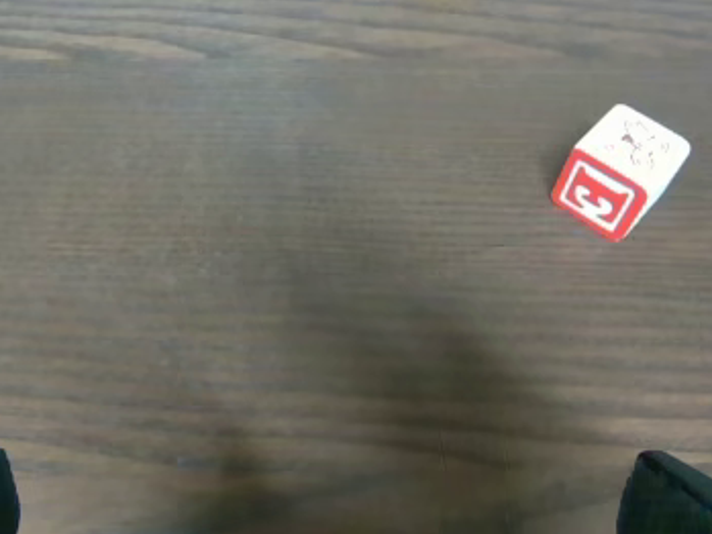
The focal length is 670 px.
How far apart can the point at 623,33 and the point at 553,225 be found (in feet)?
0.400

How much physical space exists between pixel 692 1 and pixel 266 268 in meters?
0.253

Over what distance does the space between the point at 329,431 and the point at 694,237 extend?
15.2cm

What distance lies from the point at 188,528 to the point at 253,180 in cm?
12.5

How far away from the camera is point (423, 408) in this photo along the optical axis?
206mm

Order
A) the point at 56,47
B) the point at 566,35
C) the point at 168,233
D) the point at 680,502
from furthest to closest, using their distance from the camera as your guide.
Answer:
the point at 566,35 > the point at 56,47 > the point at 168,233 > the point at 680,502

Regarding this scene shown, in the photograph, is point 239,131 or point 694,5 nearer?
point 239,131

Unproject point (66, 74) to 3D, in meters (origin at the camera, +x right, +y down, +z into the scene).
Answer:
(-0.124, -0.083, 0.274)

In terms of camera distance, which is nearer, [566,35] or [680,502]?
[680,502]

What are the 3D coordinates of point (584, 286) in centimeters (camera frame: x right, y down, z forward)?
(7.8, 0.7, 23.4)

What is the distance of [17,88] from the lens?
0.878 feet

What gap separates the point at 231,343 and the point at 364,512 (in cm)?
6.6

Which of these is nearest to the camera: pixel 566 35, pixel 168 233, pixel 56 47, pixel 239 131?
pixel 168 233

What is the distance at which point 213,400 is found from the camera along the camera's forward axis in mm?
202

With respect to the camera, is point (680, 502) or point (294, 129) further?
point (294, 129)

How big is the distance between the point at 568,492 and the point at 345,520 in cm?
6.5

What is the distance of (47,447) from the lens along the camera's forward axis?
0.626ft

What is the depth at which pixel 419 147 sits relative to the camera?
0.864ft

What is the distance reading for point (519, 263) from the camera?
0.776ft

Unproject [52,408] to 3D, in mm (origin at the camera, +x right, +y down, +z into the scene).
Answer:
(-93, 43, 197)

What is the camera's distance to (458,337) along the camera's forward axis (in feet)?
0.720

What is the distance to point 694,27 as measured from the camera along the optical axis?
0.315m

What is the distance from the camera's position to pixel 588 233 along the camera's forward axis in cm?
24.6
